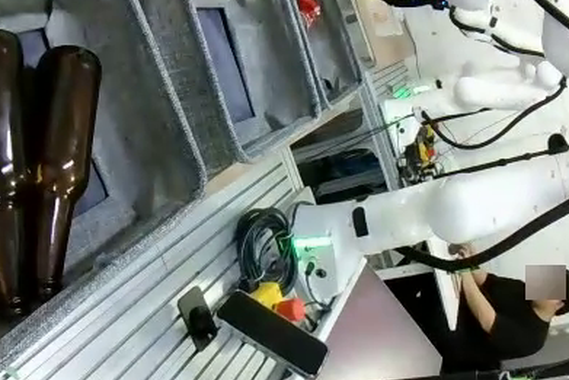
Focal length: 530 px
The estimated depth of the phone near [267, 331] from the camera is 72.3 cm.
The actual length of the phone near [267, 331] is close to 16.0 cm.
